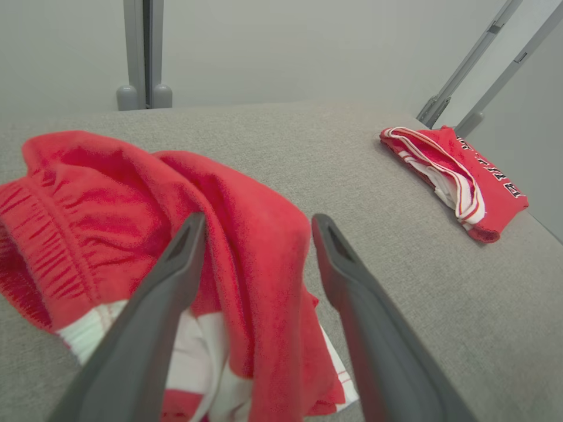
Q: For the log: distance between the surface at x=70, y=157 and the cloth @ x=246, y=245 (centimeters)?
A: around 9.3 cm
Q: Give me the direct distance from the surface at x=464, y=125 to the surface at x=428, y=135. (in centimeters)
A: around 91.3 cm
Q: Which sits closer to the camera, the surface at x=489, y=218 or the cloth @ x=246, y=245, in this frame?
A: the cloth @ x=246, y=245
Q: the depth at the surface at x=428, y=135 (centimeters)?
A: around 41.5 cm
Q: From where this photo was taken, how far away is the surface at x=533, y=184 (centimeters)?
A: around 103.3 cm
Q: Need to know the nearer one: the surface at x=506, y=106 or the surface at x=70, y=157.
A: the surface at x=70, y=157
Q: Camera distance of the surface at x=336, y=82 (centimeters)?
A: around 80.7 cm
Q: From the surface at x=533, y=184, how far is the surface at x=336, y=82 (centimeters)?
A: around 82.2 cm
